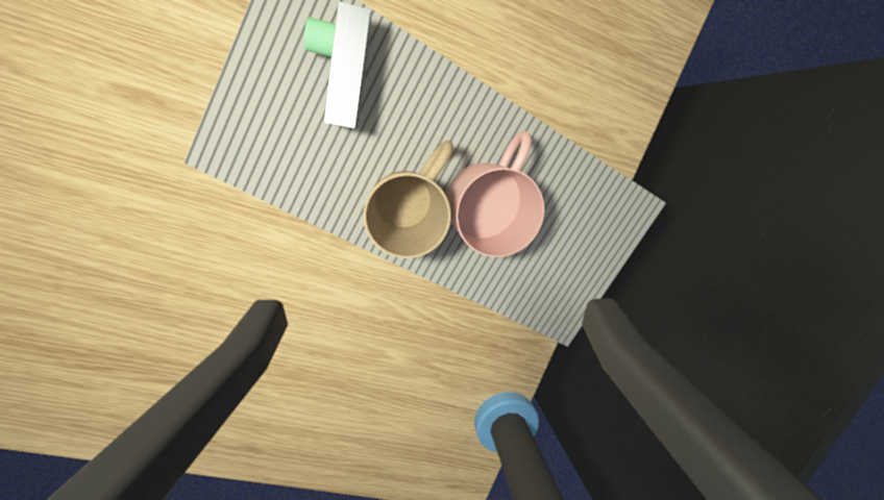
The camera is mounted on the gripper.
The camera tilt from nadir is 19°.
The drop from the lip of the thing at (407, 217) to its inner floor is 0.088m.
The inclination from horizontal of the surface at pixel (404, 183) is 0°.
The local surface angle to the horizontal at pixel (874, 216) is 90°.
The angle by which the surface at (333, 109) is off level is 0°.
